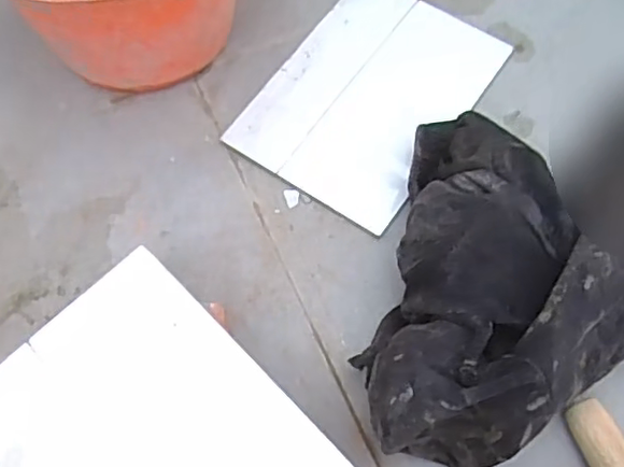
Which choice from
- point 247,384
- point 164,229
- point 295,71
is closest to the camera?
point 247,384

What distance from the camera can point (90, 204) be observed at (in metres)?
0.607

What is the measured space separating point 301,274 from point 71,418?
0.215m

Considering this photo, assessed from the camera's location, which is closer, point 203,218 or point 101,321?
point 101,321

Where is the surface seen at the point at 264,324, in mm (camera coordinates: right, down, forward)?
(-40, 77, 559)

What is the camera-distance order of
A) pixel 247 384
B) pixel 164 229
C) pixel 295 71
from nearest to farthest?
1. pixel 247 384
2. pixel 164 229
3. pixel 295 71

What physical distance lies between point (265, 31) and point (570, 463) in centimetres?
48.6

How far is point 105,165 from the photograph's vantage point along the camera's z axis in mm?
625

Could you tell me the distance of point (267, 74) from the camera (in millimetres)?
658

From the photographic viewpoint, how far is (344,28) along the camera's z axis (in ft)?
2.215

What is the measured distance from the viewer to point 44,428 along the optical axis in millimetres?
479

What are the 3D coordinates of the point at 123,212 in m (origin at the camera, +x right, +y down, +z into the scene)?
(-0.172, -0.019, 0.605)

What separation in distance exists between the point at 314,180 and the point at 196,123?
0.130m

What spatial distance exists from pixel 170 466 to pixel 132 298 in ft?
0.416

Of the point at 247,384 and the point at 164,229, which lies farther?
the point at 164,229

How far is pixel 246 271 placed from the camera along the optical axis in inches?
22.93

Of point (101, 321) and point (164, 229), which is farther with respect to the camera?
point (164, 229)

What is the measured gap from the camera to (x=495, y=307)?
0.453m

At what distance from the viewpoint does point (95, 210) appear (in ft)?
1.983

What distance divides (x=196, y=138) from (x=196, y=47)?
0.271ft

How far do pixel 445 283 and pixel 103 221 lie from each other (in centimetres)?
31.6

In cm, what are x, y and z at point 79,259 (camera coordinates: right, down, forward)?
(-20.5, 2.3, 58.7)

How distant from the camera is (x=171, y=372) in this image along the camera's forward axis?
0.488 meters
